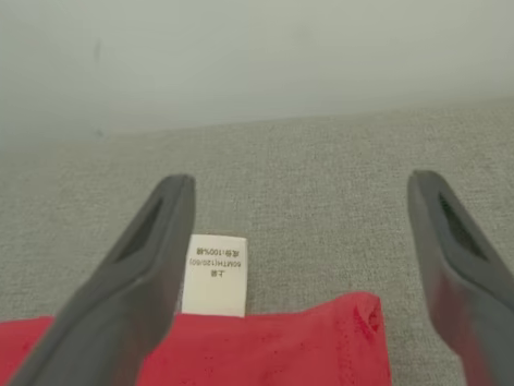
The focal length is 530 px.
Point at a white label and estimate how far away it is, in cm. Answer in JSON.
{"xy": [213, 281], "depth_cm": 21.6}
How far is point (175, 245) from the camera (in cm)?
9.3
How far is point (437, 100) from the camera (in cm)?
49.7
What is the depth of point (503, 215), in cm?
26.2
